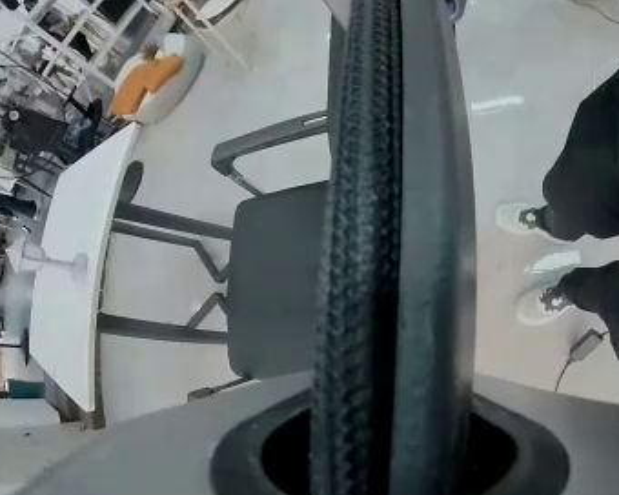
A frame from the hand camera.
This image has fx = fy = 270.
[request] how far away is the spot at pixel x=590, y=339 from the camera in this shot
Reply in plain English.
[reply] The distance between the lens and the spot at pixel x=590, y=339 is 579mm.
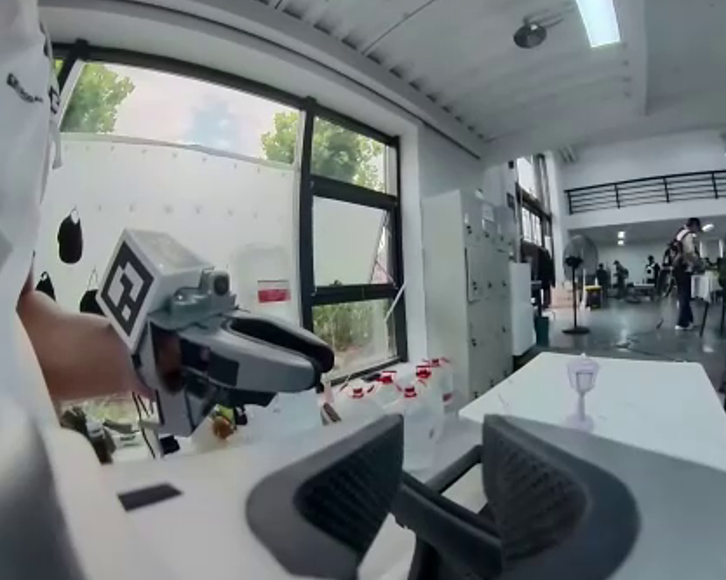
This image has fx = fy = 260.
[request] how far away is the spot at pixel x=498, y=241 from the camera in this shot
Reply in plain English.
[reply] The distance between the lens and the spot at pixel x=498, y=241 is 2174mm.
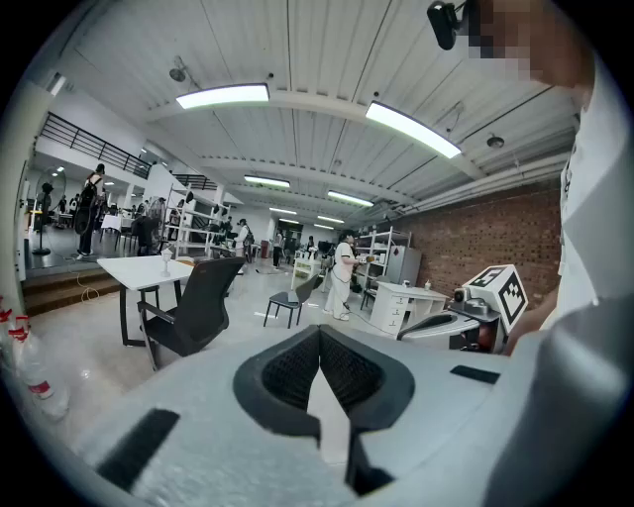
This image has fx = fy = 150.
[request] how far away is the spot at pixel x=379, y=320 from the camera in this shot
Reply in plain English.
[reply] The distance between the lens and the spot at pixel x=379, y=320 is 2183mm.
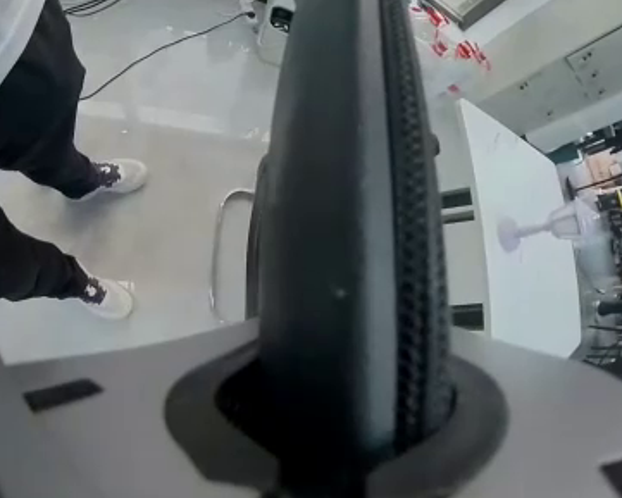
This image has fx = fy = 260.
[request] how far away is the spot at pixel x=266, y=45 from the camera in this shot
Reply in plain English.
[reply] The distance between the lens and the spot at pixel x=266, y=45 is 1041mm.
